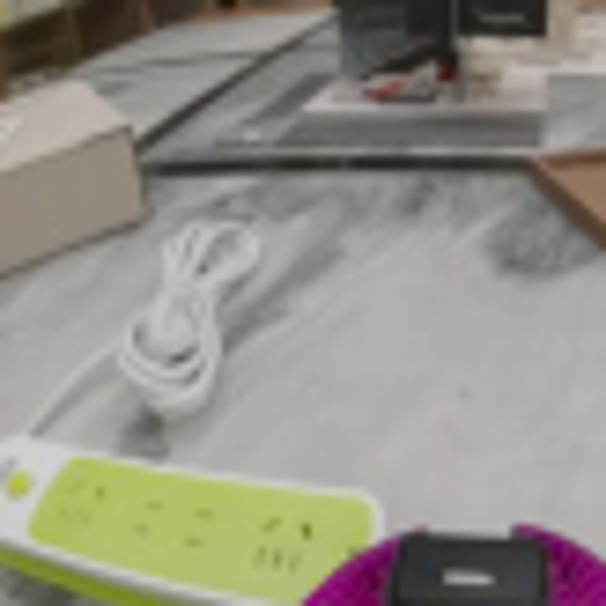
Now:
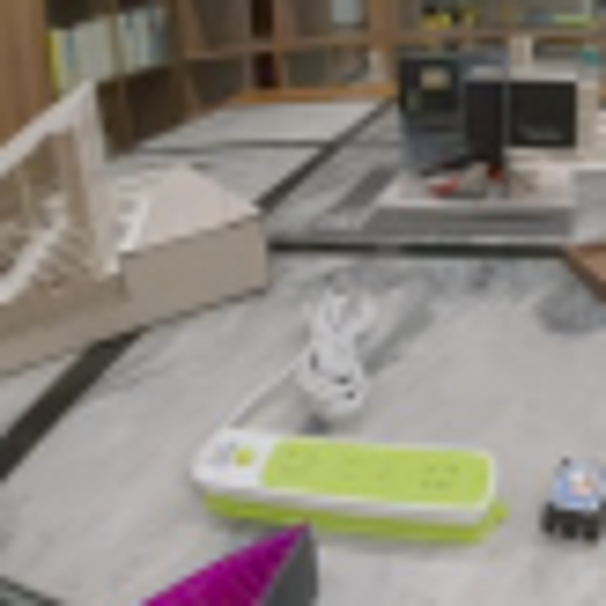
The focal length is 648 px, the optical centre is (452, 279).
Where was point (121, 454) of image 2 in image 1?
out of view
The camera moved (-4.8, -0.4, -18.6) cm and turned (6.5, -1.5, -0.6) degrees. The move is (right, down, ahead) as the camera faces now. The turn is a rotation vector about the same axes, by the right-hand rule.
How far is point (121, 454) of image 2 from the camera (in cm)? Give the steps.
Same point in image 1: out of view, so can't triangulate
Estimated depth ≈ 44.6 cm
